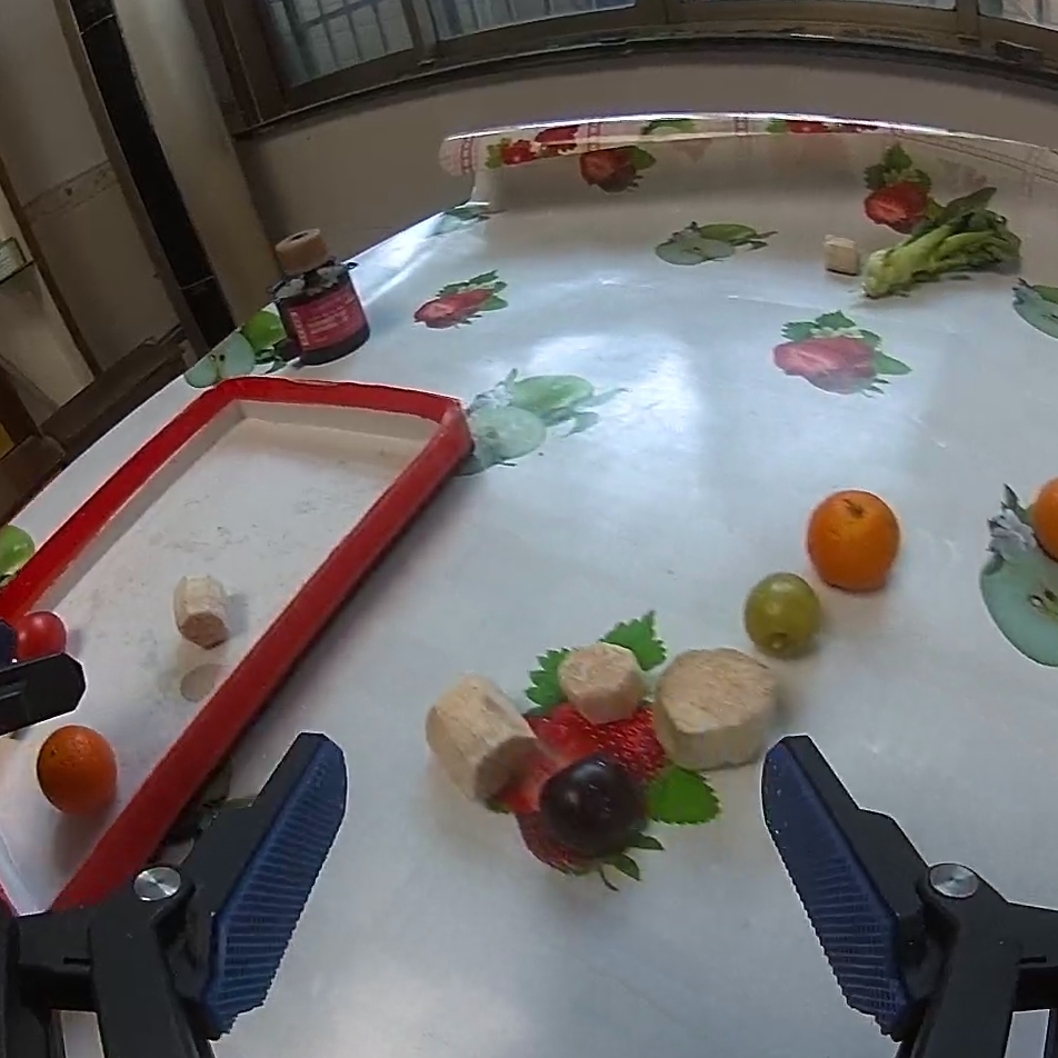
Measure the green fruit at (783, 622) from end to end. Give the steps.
Actual span ≈ 2.8 cm
Endpoints: (783, 572), (783, 659)
Span in the image = 659 − 572 = 87 px
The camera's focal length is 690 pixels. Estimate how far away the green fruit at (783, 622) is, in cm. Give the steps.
Distance from the camera = focal length × actual span / span in the image = 690 × 2.8 / 87 = 22.2 cm
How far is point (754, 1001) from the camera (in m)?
0.148
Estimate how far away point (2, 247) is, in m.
1.337
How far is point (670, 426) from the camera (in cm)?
32.1
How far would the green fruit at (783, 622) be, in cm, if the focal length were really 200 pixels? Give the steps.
Distance from the camera = focal length × actual span / span in the image = 200 × 2.8 / 87 = 6.4 cm
